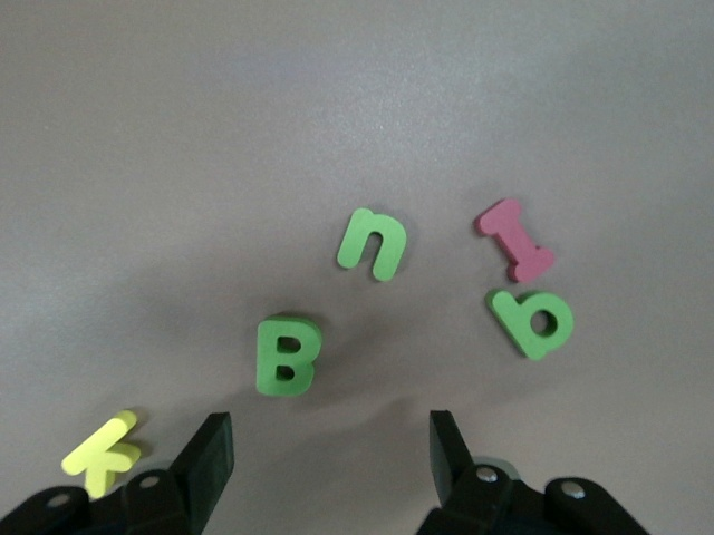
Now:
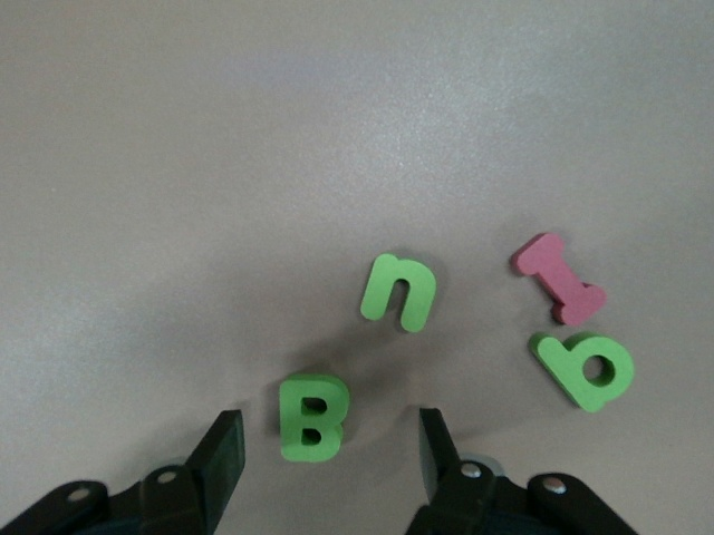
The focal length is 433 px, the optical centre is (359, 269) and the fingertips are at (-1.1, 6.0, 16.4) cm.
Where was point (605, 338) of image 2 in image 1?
[551, 295]
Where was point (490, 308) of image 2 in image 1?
[453, 263]
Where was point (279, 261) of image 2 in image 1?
[263, 210]
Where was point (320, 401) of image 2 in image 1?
[295, 340]
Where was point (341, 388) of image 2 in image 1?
[315, 329]
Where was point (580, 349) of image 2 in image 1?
[529, 303]
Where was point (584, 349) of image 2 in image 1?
[532, 304]
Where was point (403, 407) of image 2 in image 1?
[370, 350]
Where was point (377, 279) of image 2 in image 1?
[354, 231]
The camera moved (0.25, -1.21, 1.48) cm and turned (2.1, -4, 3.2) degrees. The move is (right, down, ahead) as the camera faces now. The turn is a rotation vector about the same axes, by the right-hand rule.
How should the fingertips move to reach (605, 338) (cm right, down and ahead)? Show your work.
In image 1: (551, 295)
Lens distortion: small
With the camera's turn undone = (551, 295) rotated by (-2.1, 4, -3.2) degrees = (591, 300)
Shift in y = 300 - 338 = -38 px
Pixels from centre = 300 - 269 = 31 px
Depth = (focal length · move down - pixels from centre · move ahead) / shift = (433 · (-1.21) - 31 · 1.48) / (-38) = (-523.93 - 45.88) / (-38) = -569.81 / (-38) = 15.0 cm
Right of the camera = (x - centre x) · depth / focal length = (605 - 359) · 15.0 / 433 = 8.5 cm
Down from the camera = (y - centre y) · depth / focal length = (338 - 269) · 15.0 / 433 = 2.4 cm
Offset = (right, down, depth) - fingertips = (8.5, 2.4, 15.0) - (-1.1, 6.0, 16.4) = (9.6, -3.6, -1.4) cm
Between the fingers? no
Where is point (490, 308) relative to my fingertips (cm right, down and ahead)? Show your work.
In image 1: (453, 263)
Lens distortion: small
With the camera's turn undone = (453, 263) rotated by (-2.1, 4, -3.2) degrees = (485, 273)
Shift in y = 273 - 308 = -35 px
Pixels from centre = 273 - 269 = 4 px
Depth = (focal length · move down - pixels from centre · move ahead) / shift = (433 · (-1.21) - 4 · 1.48) / (-35) = (-523.93 - 5.92) / (-35) = -529.85 / (-35) = 15.1 cm
Right of the camera = (x - centre x) · depth / focal length = (490 - 359) · 15.1 / 433 = 4.6 cm
Down from the camera = (y - centre y) · depth / focal length = (308 - 269) · 15.1 / 433 = 1.4 cm
Offset = (right, down, depth) - fingertips = (4.6, 1.4, 15.1) - (-1.1, 6.0, 16.4) = (5.7, -4.6, -1.3) cm
Between the fingers? no
